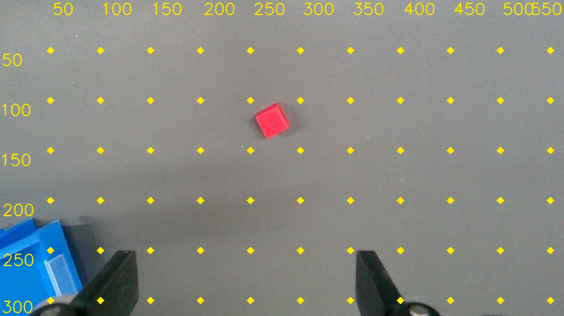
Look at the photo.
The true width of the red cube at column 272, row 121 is 1.7 inches.
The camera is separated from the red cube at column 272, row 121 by 21.7 inches.
